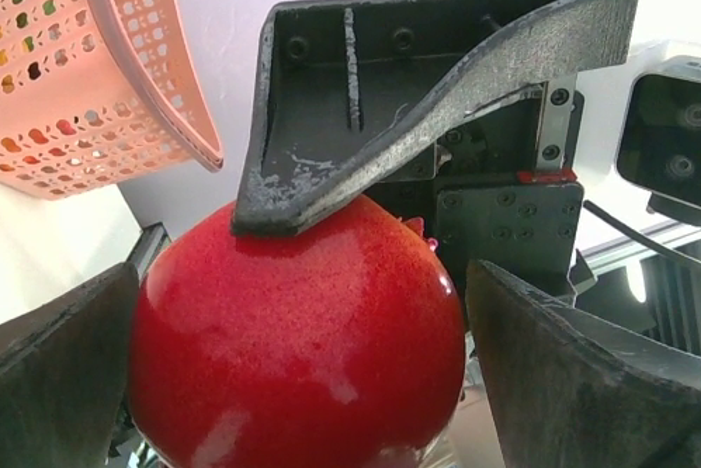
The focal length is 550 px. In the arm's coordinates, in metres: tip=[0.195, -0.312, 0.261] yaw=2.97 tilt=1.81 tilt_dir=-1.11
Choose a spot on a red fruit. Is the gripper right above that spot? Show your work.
Red fruit: pixel (295, 374)
Going straight down, the gripper lands: left of the image
Offset right in the image ≈ 0.002 m
Offset up in the image ≈ -0.050 m
Image right, in the arm's axes = (cos(yaw), sin(yaw)) = (cos(2.97), sin(2.97)) = (-0.985, 0.171)
Image up, in the arm's axes = (-sin(yaw), cos(yaw)) = (-0.171, -0.985)
Move = offset right * image right + offset up * image up = 0.002 * (-0.985, 0.171) + (-0.050) * (-0.171, -0.985) = (0.007, 0.050) m
Goal = tip + move = (0.195, -0.312) + (0.007, 0.050) = (0.202, -0.262) m
Distance to move = sqrt(0.007^2 + 0.050^2) = 0.050 m
Lined up (within 0.02 m)? 0.050 >= 0.02, so no
